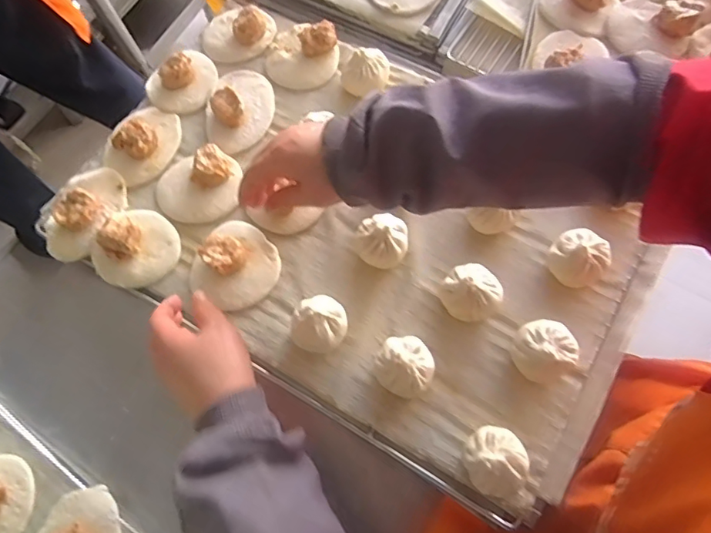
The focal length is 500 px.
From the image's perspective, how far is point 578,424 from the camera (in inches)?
18.32

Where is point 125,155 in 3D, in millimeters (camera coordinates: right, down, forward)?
(-267, -130, 584)

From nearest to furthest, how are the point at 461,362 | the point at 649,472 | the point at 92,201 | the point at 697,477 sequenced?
the point at 697,477, the point at 649,472, the point at 461,362, the point at 92,201

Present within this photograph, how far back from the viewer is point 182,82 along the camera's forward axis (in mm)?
610

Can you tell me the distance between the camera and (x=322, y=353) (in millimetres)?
496

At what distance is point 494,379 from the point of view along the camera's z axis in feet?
1.58

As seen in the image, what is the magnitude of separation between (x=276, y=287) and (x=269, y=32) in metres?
0.34

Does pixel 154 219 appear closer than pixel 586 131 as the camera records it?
No

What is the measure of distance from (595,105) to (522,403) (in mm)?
274

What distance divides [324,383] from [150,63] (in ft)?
4.38

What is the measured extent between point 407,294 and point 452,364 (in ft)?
0.27

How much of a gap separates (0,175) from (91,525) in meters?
0.90

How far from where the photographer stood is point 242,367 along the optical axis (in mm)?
374

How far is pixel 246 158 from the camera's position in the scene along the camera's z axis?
590 millimetres

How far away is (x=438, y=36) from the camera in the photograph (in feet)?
2.07

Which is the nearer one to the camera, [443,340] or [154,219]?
[443,340]

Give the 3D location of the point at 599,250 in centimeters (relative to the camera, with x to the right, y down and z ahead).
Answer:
(23.5, -1.5, 48.3)

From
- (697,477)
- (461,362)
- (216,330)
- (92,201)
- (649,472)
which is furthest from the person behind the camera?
(92,201)

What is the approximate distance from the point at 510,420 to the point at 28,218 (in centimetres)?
113.3

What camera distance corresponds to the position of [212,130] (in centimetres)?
59.0

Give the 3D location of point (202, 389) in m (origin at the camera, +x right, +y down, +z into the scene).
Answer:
(-0.111, 0.089, 0.365)

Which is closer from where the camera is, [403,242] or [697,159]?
[697,159]

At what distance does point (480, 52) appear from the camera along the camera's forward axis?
0.63 m
